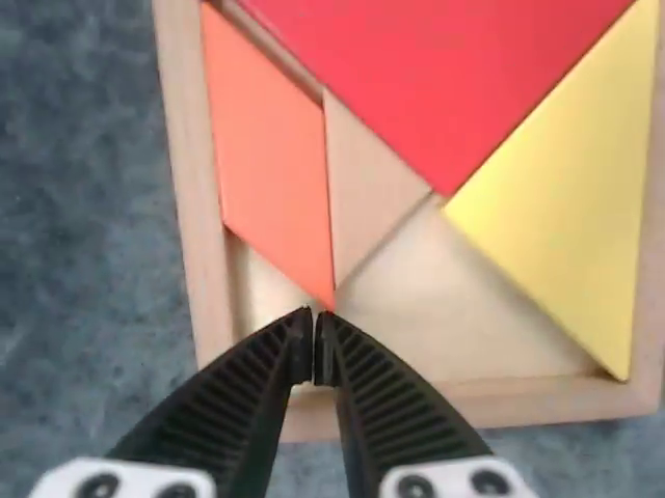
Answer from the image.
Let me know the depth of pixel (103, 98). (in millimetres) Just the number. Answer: 113
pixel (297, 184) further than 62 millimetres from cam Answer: yep
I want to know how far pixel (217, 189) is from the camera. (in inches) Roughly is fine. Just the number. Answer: 5
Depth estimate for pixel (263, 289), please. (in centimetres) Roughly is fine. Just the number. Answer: 13
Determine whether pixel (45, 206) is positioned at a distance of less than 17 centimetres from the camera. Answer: yep
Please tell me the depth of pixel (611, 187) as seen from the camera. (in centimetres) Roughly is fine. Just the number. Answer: 12
